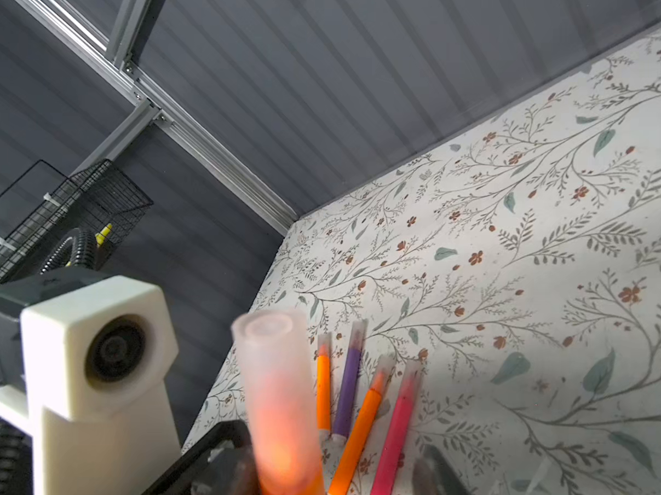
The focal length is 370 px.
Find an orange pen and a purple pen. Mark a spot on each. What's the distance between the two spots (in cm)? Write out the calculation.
Orange pen: pixel (371, 403), depth ≈ 36.3 cm
Purple pen: pixel (342, 421), depth ≈ 37.9 cm
Offset in the image plane ≈ 3.7 cm
Depth offset = 37.9 - 36.3 = 1.6 cm
Total distance = √(offset in the image plane² + depth offset²) = √(3.7² + 1.6²) = 4.0 cm
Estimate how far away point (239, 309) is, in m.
0.79
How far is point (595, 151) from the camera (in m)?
0.35
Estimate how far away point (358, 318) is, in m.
0.47
